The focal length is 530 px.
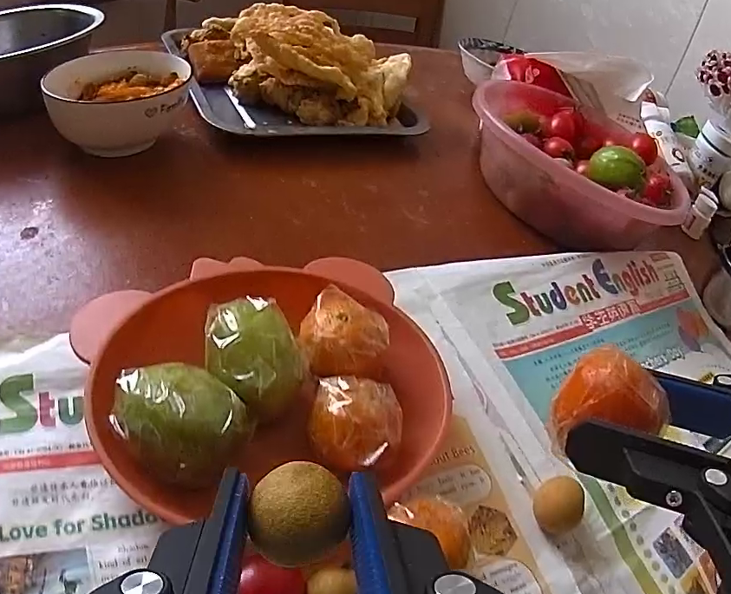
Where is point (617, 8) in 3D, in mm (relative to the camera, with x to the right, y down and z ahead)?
(476, -538, 805)

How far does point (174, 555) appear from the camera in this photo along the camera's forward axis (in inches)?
3.18

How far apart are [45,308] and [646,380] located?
26.8 centimetres

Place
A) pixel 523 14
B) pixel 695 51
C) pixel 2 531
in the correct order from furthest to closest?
pixel 523 14 → pixel 695 51 → pixel 2 531

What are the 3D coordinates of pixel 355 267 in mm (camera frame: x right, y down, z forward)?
(-5, -15, 278)

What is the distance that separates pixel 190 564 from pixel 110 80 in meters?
0.405

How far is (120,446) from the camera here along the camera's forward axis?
179mm

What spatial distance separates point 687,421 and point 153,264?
0.269m

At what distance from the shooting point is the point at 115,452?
17.4 centimetres

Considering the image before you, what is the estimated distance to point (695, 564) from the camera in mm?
223

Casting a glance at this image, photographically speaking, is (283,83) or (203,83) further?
(203,83)

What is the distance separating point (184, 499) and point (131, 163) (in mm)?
263

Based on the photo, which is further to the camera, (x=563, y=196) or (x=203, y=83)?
(x=203, y=83)

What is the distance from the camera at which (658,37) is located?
2.498 feet

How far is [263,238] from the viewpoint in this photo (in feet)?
1.050

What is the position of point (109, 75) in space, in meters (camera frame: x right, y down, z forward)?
(-0.199, -0.187, 0.374)

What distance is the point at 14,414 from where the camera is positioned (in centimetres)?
19.0

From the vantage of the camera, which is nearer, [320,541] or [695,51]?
[320,541]

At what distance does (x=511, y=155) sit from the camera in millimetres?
381

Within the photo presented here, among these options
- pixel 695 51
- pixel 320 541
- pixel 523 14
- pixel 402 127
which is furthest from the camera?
pixel 523 14

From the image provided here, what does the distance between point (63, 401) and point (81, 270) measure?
91mm

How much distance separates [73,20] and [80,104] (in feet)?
0.717

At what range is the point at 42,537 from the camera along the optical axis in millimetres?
158
